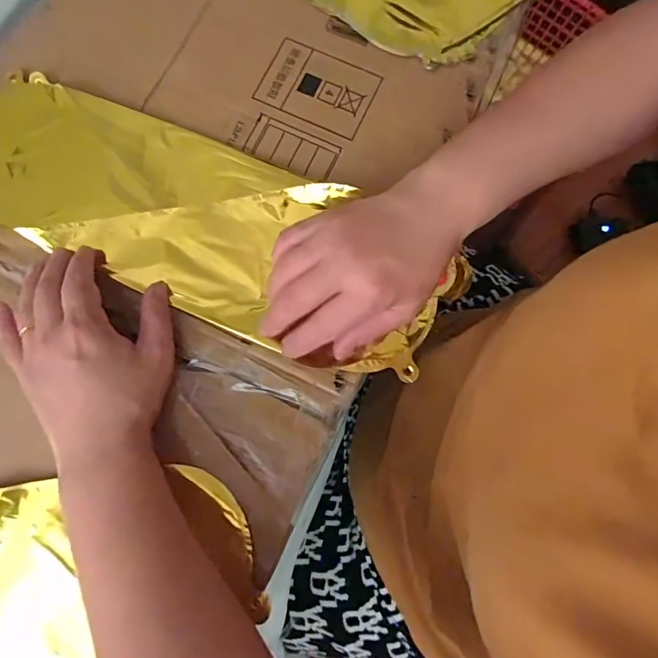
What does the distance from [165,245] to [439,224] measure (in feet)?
0.64

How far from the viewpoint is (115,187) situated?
0.32 meters

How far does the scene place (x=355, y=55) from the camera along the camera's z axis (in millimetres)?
355

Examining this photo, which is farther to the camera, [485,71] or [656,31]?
[485,71]

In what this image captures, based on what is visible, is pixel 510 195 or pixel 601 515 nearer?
pixel 601 515

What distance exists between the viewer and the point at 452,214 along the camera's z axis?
27.6 cm

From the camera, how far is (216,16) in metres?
0.35

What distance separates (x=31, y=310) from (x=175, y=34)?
25.9 centimetres

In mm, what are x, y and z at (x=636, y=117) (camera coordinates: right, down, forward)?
(199, -139, 295)

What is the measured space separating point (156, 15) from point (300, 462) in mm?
387

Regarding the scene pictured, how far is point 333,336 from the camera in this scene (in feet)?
0.91

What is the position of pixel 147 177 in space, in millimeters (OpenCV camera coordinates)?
(-141, -118, 324)

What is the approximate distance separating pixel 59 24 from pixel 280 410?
0.38 metres

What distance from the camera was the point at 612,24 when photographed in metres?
0.29

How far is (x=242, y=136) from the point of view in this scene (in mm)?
338

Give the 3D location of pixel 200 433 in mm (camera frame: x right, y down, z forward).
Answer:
(-90, 71, 310)

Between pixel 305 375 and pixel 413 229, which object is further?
pixel 305 375

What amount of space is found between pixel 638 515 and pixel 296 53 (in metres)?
0.37

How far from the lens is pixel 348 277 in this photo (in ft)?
0.86

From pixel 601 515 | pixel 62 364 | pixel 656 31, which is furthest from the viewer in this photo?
pixel 656 31

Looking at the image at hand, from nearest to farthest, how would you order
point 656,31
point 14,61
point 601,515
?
point 601,515 → point 656,31 → point 14,61

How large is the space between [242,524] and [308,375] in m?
0.10

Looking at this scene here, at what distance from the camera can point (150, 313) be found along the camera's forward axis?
0.965 ft
